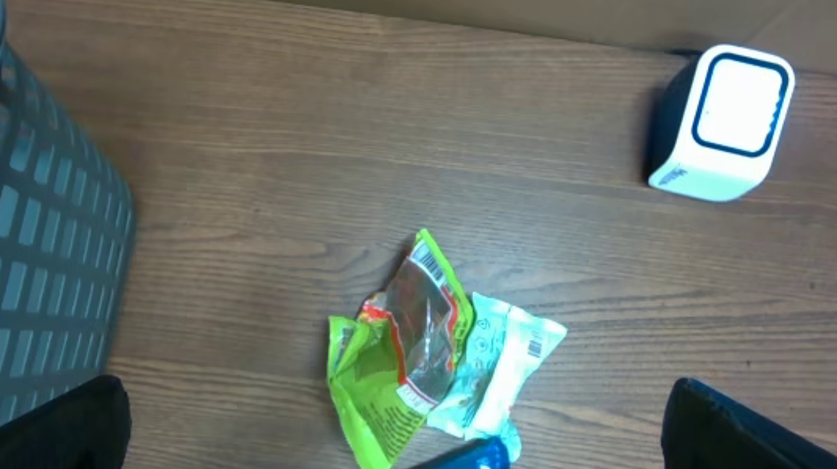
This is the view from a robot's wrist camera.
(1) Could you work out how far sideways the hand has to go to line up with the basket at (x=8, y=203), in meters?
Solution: left 0.203 m
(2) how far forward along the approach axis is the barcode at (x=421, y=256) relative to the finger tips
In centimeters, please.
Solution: 30.5 cm
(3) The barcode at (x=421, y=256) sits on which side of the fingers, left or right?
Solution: right
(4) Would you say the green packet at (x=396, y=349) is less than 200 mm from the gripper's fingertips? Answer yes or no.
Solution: no
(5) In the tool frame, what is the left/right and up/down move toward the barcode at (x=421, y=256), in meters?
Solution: right 0.026 m and down 0.140 m
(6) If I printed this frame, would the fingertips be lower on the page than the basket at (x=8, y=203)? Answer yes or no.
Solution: yes
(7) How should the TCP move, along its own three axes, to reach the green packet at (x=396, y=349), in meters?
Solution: right 0.005 m, down 0.196 m and forward 0.253 m
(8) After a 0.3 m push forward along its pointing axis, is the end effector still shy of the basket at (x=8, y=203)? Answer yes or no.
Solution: no
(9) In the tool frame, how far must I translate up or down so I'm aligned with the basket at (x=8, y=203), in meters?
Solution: down 0.035 m
